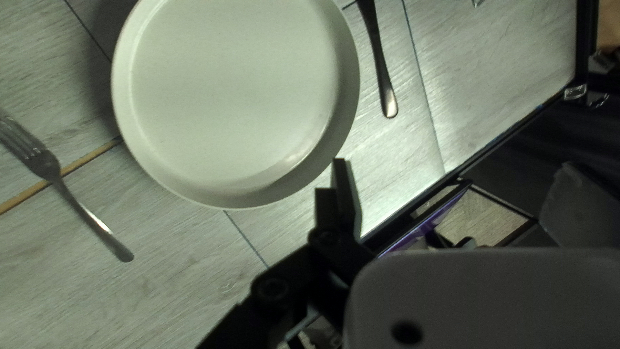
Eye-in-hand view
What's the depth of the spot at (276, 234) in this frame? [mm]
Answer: Roughly 454mm from the viewpoint.
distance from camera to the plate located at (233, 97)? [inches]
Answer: It's roughly 14.2in from the lens.
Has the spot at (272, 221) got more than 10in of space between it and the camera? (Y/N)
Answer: Y
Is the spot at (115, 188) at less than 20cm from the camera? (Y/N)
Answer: N
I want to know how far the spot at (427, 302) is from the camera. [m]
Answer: Its depth is about 0.070m.
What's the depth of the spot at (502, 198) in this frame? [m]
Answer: Estimated at 1.614m.
